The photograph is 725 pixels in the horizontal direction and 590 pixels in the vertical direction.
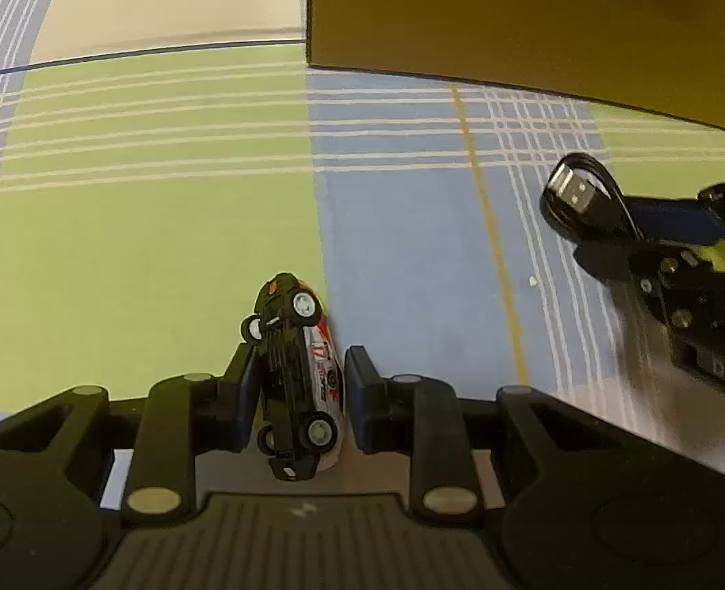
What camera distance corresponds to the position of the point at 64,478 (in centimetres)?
6.0

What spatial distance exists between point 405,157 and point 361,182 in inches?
0.91

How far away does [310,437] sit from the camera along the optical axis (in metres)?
0.139

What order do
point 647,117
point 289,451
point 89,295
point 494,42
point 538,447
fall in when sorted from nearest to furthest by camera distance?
point 538,447
point 289,451
point 89,295
point 494,42
point 647,117

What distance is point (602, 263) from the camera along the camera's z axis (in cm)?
18.7

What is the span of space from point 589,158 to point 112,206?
0.198 meters

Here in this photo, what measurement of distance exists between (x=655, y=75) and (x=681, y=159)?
0.171 ft

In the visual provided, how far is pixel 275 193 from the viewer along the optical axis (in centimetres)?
19.5

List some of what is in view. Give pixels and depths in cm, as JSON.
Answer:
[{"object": "checked cloth", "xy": [113, 242], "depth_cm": 18.0}, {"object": "toy car", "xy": [300, 379], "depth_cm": 14.4}]

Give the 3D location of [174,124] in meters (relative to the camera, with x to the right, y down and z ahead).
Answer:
(-0.080, -0.073, 0.198)

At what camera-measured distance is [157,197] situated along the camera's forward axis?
0.616ft

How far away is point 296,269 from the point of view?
0.613 ft

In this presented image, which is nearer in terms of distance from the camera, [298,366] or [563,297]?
[298,366]

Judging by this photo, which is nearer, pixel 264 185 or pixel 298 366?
pixel 298 366

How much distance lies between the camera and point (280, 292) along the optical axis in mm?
151

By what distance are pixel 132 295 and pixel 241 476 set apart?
3.05 inches

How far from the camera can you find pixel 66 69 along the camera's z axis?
0.199 metres

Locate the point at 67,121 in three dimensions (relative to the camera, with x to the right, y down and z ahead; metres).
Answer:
(-0.134, -0.077, 0.192)
